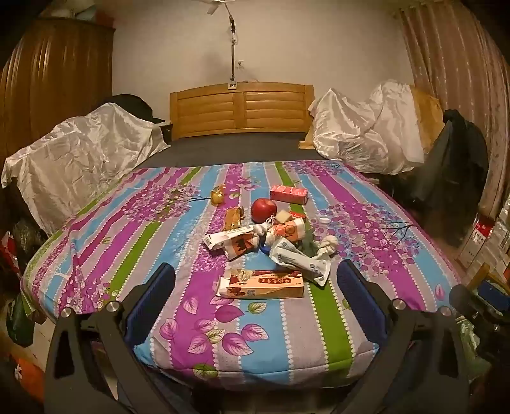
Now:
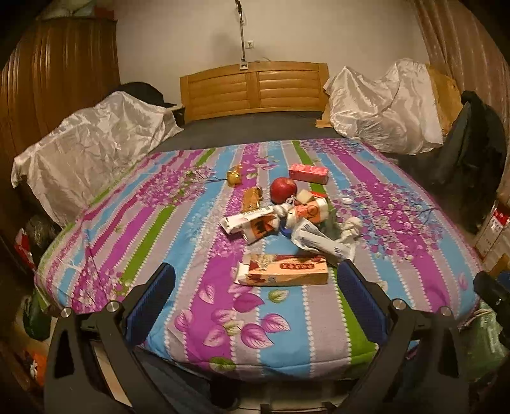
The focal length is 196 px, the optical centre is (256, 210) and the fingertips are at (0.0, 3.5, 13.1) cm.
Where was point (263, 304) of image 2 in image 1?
[243, 315]
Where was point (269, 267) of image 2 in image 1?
[249, 282]
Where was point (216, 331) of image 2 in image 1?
[199, 339]
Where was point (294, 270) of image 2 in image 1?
[272, 284]
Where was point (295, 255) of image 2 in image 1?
[273, 271]
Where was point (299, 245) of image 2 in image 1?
[276, 261]
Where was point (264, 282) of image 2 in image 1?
[244, 295]
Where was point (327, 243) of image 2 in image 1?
[304, 259]
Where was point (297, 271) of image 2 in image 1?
[274, 285]
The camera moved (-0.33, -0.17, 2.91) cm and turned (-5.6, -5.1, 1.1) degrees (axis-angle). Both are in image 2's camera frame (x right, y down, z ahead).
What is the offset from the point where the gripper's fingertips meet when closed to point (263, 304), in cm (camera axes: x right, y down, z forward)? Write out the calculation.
Same point in image 1: (243, 315)
Lens distortion: too large to triangulate
Depth ≈ 29.9 cm
Right of the camera ≈ 1.1 cm
Down from the camera ≈ 15.7 cm
From the fingertips = (right, down, depth) - fingertips = (1.1, 15.7, 29.9) - (0.0, 3.5, 13.1) = (1.1, 12.2, 16.8) cm
Would the fingertips close on that exact spot? no
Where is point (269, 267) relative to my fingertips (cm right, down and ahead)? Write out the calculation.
Same point in image 1: (249, 282)
Lens distortion: small
With the camera's turn undone = (249, 282) rotated by (5.6, 5.1, -1.1) degrees = (268, 261)
Shift in y = 261 - 267 = -6 px, too small to triangulate
Depth ≈ 33.9 cm
Right of the camera ≈ 2.3 cm
Down from the camera ≈ 10.3 cm
From the fingertips = (right, down, depth) - fingertips = (2.3, 10.3, 33.9) - (0.0, 3.5, 13.1) = (2.3, 6.8, 20.8) cm
Would the fingertips close on that exact spot? no
